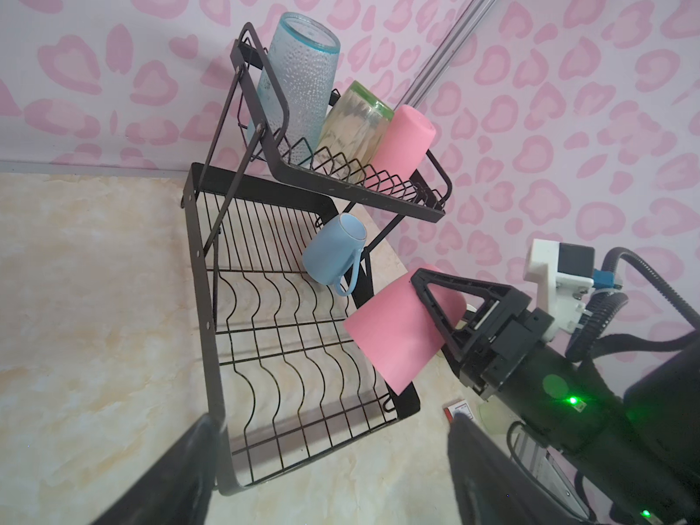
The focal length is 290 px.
Give me the direct distance from the point at column 420, row 437 to the point at column 282, row 43. (Unit: meters) Just the number. 0.542
Based on this photo, what's the distance between the point at column 253, row 208 and the point at column 219, row 59? (Unit: meters) Just the number. 0.218
If I'm looking through this camera, how far away is the point at column 282, row 43? (Unit: meters) Just the number. 0.253
